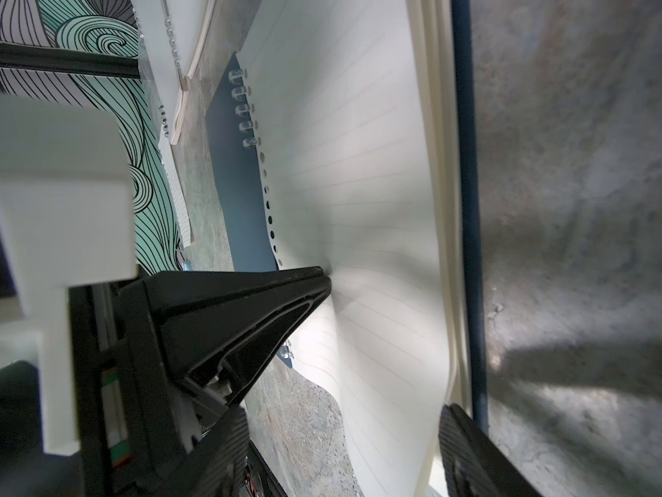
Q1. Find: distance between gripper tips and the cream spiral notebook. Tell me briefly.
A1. Distance is 0.12 meters.

